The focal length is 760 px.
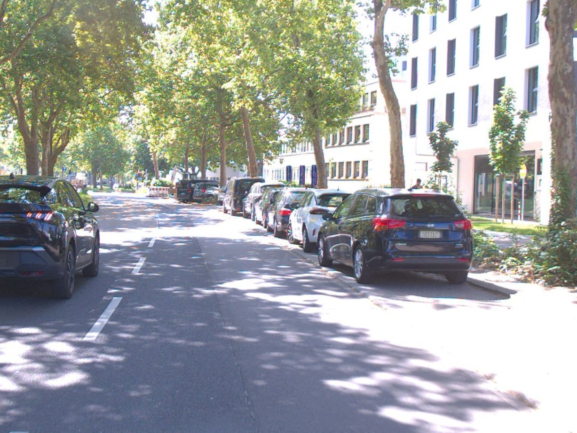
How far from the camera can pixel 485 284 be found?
39.5 feet

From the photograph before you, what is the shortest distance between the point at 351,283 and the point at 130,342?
541 cm

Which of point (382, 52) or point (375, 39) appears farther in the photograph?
point (382, 52)

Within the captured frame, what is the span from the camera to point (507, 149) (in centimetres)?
3069

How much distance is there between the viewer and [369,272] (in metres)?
12.2

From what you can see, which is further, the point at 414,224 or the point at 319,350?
the point at 414,224

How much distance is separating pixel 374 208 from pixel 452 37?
117 ft

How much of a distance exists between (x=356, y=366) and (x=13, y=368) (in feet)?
9.26

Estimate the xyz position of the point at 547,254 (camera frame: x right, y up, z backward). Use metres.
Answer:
(4.05, -0.56, -12.25)

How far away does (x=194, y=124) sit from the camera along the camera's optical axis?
62190 mm

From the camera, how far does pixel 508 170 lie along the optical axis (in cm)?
3135

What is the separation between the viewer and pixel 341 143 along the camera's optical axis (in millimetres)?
67952

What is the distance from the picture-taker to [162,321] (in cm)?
846

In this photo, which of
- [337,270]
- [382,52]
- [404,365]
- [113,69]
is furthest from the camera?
[113,69]

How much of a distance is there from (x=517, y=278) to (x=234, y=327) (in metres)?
5.98

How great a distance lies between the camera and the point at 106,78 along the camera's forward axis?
5646cm

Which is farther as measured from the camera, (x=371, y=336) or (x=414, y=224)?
(x=414, y=224)

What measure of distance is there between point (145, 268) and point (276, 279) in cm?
292

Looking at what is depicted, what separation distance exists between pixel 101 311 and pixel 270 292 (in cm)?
281

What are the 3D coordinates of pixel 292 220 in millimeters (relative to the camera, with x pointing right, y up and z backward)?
(110, -90, -20389)

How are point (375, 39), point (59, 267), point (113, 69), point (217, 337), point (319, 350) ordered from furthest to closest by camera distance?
point (113, 69)
point (375, 39)
point (59, 267)
point (217, 337)
point (319, 350)

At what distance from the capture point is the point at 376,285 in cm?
1164

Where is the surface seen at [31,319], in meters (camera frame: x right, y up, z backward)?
(-2.86, -1.09, -8.31)
